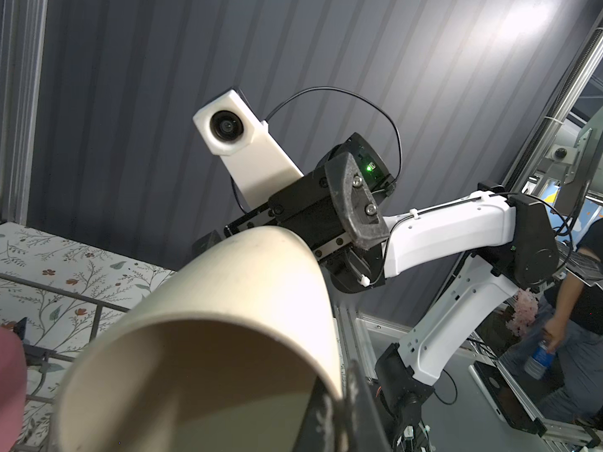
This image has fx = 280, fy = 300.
**Question:** what depth is the surface at 316,309 at
**Answer:** Its depth is about 9.5 cm.

**Question:** Range to the surface at 422,21?
**Answer:** Looks like 52.5 cm.

**Question:** What depth would a depth sensor at the camera report for the surface at 273,307?
**Answer:** Around 7.8 cm.

**Question:** Am I right that the surface at 599,138 is closer to the camera than the surface at 138,232, or not?
**Answer:** yes

**Question:** Has the surface at 599,119 got more than 30 cm of space between it and the camera?
**Answer:** yes

**Question:** Camera distance of the surface at 220,200?
**Answer:** 66.3 cm from the camera.

